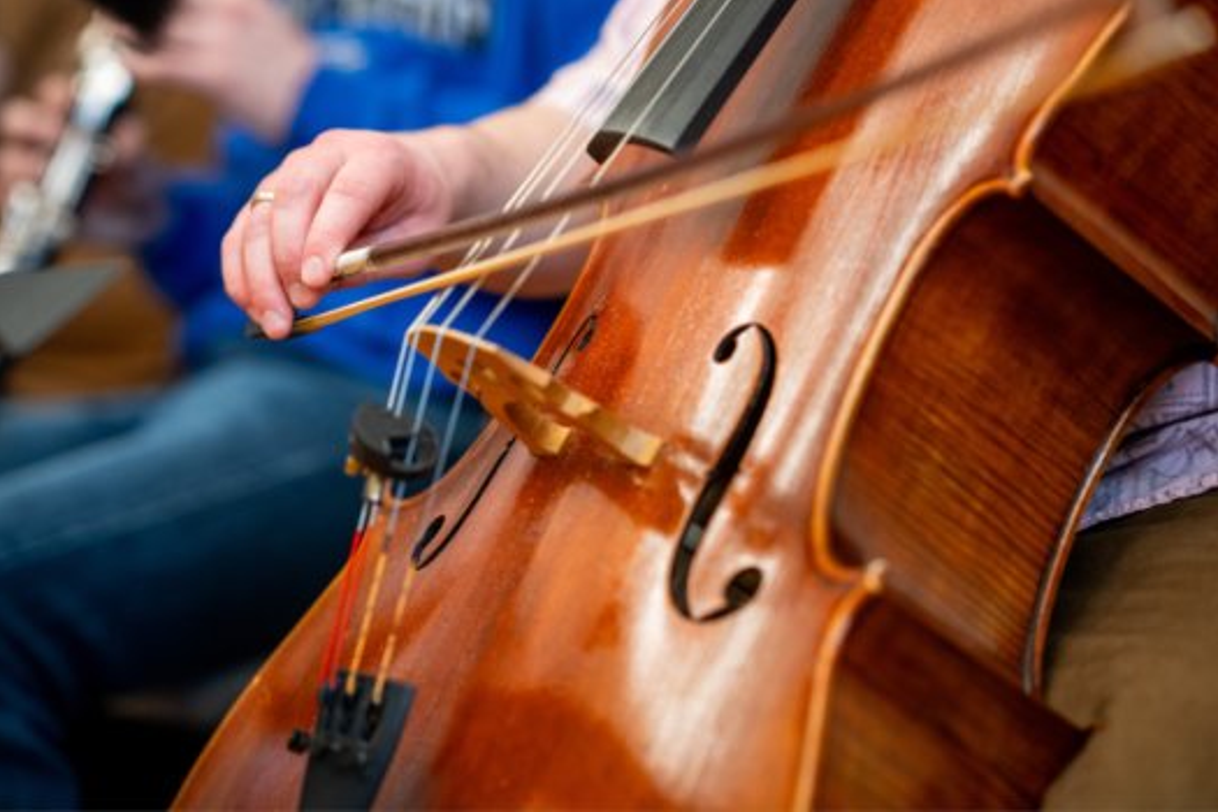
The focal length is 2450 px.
**Could you tell me how far apart the f-hole at (722, 481) and the cello bridge at (532, 397) really are? Reply in plain English.**
Just about 9.5 centimeters.

**Could you tell me how far apart the surface at (560, 499) and the surface at (1158, 284) really are? Reply in plain English.**
Just about 30.2 centimeters.

**Could you tell me how far apart the surface at (5, 325) and the surface at (393, 446) really are? Reply in plain English.**
Just about 54.2 centimeters.

**Can you tell how far the cello bridge is from the camera? Reply in plain English.**
The depth is 108.9 centimeters.

**Where along the depth axis is the surface at (393, 446), counting from the camera? Reply in plain English.**
Looks like 111.0 centimeters.

